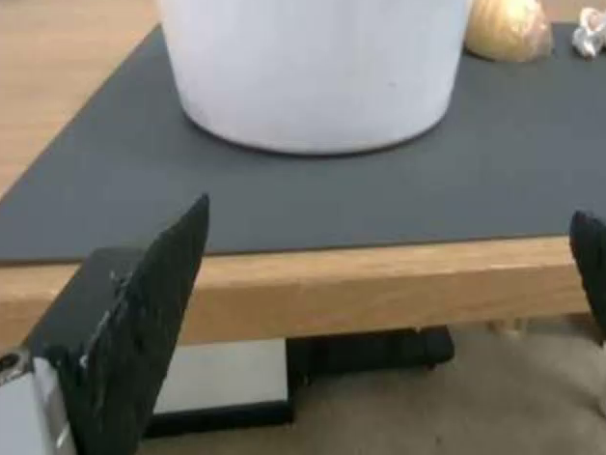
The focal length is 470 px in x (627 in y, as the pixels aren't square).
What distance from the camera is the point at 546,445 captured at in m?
1.078

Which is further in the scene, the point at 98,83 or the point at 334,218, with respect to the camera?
the point at 98,83

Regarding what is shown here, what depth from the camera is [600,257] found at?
105 mm

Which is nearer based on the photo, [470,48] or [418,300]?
[418,300]

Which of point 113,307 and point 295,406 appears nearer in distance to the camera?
point 113,307

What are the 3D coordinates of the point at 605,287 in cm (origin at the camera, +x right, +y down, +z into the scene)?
(7.2, 1.1, 10.3)

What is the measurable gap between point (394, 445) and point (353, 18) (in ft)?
3.351

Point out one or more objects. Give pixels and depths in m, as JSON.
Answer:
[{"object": "bowl", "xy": [315, 30], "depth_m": 0.233}]

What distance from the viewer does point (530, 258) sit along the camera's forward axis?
0.685 ft

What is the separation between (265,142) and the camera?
27.0 cm

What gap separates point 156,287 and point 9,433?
0.036 meters

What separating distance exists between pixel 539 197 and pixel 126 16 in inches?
19.57

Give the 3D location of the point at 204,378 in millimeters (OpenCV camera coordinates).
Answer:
(-223, 259, 1105)

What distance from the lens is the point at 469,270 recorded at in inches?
8.23

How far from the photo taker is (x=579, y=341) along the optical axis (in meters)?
1.325

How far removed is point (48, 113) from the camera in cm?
34.3

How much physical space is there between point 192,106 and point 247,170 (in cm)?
4.9

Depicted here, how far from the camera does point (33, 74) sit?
0.404 meters
